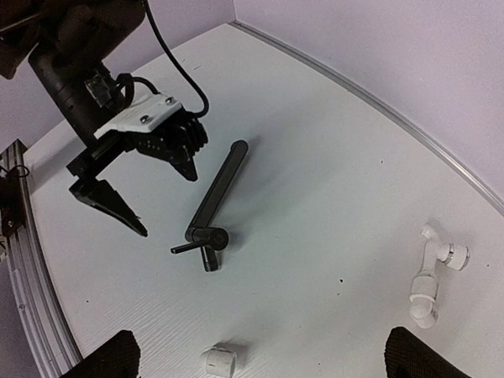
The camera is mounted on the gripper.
[INFO] wrist cam up-down from the tool axis to the small white fitting located at (219, 361): down 211 mm
[INFO] end effector lateral offset to the small white fitting located at (219, 361): left 52 mm
[INFO] the faucet located at (454, 255) left/right of gripper: right
[INFO] tool tip to the faucet located at (454, 255) along axis: 219 mm
[INFO] the small white fitting located at (219, 361) ahead of fingertips along the gripper's axis: 124 mm
